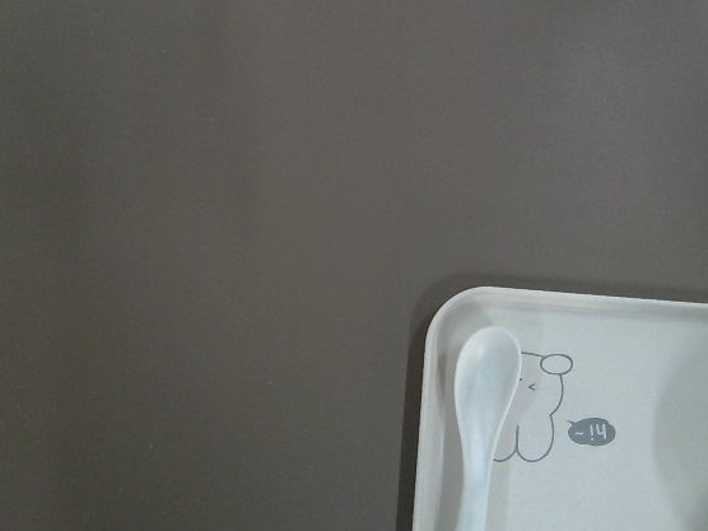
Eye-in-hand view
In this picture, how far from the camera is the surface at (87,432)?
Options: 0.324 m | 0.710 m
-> 0.324 m
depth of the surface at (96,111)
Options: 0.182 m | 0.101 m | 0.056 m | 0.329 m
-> 0.329 m
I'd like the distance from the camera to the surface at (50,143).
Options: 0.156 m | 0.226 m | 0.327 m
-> 0.327 m
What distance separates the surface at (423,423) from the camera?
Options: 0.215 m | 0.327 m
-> 0.327 m
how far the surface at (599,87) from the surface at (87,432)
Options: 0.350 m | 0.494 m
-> 0.350 m
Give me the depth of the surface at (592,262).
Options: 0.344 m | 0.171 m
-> 0.344 m
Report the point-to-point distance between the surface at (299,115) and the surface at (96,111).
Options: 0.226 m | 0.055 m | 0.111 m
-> 0.111 m
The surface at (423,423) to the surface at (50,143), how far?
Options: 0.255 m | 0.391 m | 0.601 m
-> 0.255 m
